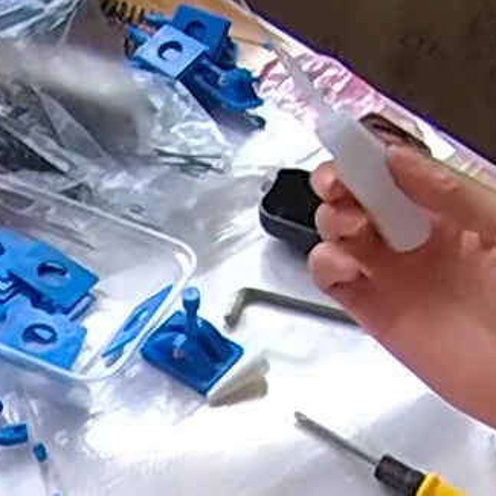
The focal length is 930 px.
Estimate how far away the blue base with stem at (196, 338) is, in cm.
46.2
